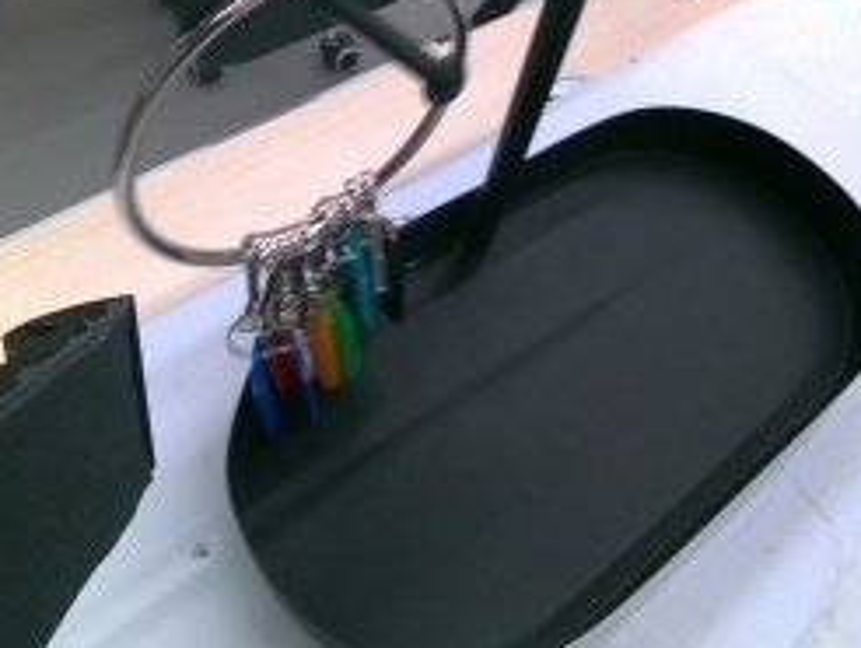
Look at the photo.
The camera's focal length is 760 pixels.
Judging by the image, how wide do you think the black oval tray is? Tell me briefly. The black oval tray has a width of 13.2 centimetres.
What distance separates the black oval tray from the camera? Use a full sentence. Relative to the camera, the black oval tray sits at a depth of 29.9 centimetres.
What's the distance to the black stand from the camera position? Use a full sentence. The image puts the black stand at a depth of 24.6 centimetres.
